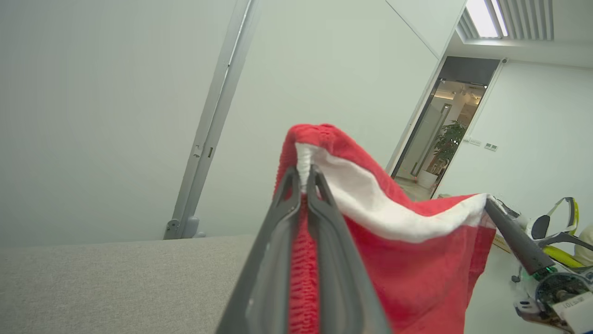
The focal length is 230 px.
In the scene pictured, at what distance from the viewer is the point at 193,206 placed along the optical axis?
2.093 feet

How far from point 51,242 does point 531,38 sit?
3307 mm

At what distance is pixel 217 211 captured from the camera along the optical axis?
69.5 centimetres

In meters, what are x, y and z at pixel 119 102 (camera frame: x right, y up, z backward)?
(-0.360, 0.119, -0.449)

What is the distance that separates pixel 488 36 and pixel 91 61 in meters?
2.953

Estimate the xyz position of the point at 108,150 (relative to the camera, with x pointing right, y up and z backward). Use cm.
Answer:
(-40.3, 2.0, -47.2)

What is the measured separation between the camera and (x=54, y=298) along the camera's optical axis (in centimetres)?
26.9

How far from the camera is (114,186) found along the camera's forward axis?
0.506 meters

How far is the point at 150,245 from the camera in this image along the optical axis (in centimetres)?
41.4

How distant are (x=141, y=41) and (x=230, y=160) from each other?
1.113ft

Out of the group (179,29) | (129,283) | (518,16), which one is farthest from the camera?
(518,16)

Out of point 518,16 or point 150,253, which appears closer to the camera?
point 150,253

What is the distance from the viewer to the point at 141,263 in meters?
0.374

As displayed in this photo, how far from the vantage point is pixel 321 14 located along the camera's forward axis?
0.622 metres

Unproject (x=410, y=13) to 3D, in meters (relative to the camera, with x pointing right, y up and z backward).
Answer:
(0.415, 0.536, -0.805)

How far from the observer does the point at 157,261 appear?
389 mm

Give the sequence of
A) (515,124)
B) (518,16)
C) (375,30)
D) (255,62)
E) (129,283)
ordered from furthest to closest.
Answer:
(515,124), (518,16), (375,30), (255,62), (129,283)

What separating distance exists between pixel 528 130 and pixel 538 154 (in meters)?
0.288

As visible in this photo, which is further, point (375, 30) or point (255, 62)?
point (375, 30)

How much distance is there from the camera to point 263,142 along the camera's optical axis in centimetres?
69.2

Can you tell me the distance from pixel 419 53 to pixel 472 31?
183.0cm

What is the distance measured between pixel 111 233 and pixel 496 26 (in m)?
2.956

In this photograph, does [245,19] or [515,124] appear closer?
[245,19]
